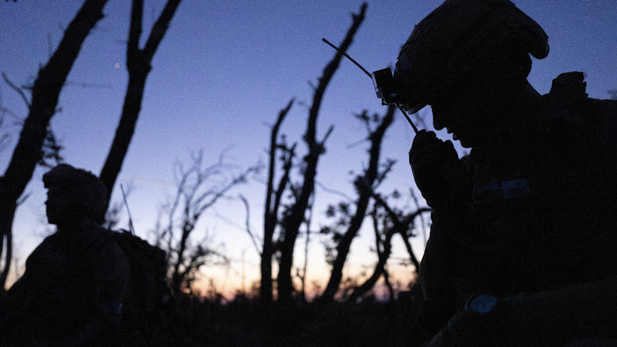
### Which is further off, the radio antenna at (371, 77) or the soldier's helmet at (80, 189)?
The soldier's helmet

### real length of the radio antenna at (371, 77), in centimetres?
About 25 centimeters

